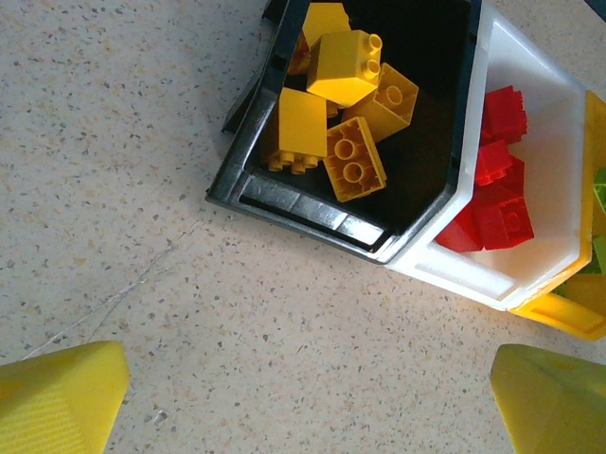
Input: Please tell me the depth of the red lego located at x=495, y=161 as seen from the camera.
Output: About 9.6 in.
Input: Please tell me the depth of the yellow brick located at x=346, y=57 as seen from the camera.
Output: About 8.1 in.
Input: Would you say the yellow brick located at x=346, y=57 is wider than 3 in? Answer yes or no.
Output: No.
